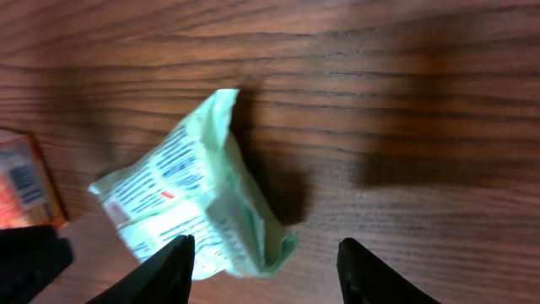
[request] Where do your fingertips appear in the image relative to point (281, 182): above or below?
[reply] below
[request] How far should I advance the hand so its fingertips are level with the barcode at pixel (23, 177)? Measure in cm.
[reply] 8.0 centimetres
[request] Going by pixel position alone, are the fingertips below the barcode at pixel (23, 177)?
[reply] yes
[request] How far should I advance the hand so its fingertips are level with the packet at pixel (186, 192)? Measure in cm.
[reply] 2.1 centimetres
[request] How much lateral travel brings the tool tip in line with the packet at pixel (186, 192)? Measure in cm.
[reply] 3.2 centimetres left
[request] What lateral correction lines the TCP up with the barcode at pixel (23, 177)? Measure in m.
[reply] 0.160 metres left
